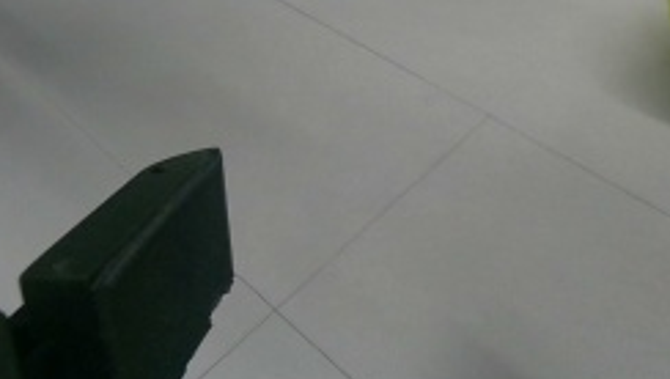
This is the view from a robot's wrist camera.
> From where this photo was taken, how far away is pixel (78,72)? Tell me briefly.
Estimated at 23.6 centimeters.
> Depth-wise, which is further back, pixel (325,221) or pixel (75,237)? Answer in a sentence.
The more distant is pixel (325,221).
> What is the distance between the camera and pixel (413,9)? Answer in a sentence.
Its depth is about 23.7 centimeters.
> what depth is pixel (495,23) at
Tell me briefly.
Estimated at 22.5 centimeters.
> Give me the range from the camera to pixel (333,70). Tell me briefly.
Estimated at 21.9 centimeters.
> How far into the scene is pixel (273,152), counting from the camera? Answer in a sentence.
Pixel (273,152) sits about 19.8 centimeters away.
